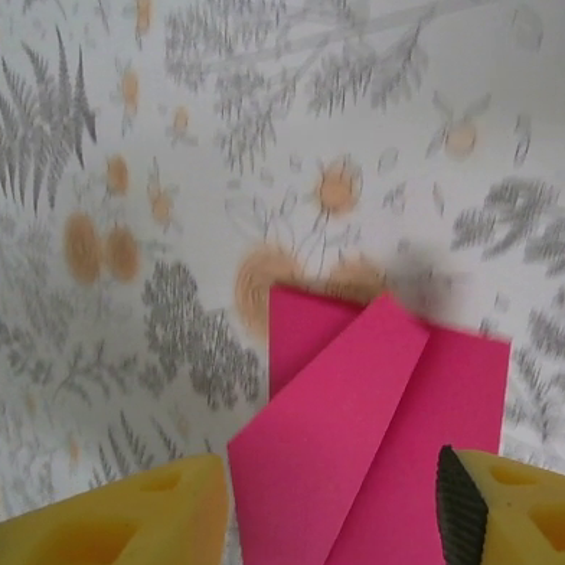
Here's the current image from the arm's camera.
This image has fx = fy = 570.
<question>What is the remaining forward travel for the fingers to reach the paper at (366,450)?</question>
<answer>3.0 inches.</answer>
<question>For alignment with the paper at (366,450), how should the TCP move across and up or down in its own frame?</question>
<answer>You'd move 0.5 inches to the right and 2.6 inches down.</answer>
